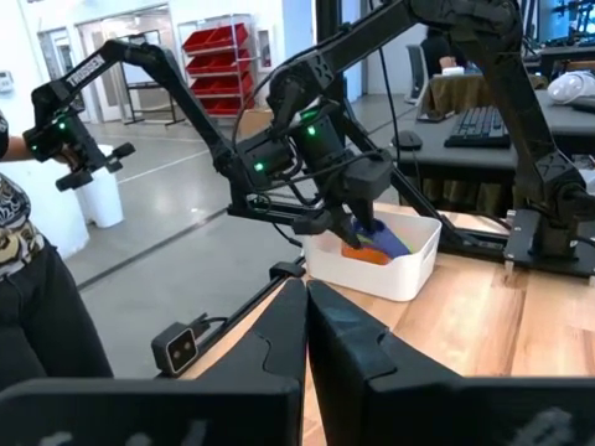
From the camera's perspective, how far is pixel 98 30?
515.0cm

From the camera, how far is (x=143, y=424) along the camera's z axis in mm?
35

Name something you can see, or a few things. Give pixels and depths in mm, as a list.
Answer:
- basket (392,265): 585 mm

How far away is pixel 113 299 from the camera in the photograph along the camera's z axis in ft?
7.11

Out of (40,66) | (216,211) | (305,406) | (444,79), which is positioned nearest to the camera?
(305,406)

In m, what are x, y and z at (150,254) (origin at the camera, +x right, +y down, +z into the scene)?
(-0.985, 0.212, 2.631)

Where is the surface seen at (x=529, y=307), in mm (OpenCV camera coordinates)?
(317, 116, 569)

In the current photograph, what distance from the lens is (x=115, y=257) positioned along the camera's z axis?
2.64 m

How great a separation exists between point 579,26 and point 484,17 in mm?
4225

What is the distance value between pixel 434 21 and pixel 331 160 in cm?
21.2

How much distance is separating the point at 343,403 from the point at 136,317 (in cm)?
214.6

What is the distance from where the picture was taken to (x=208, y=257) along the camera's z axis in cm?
256.1

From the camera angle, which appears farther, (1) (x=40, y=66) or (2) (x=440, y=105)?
(1) (x=40, y=66)

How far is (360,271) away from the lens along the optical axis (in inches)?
24.43

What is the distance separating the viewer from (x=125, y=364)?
1.69 m

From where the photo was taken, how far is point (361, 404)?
6.5cm

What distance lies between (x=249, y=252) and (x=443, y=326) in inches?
82.72

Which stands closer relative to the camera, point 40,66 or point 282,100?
point 282,100
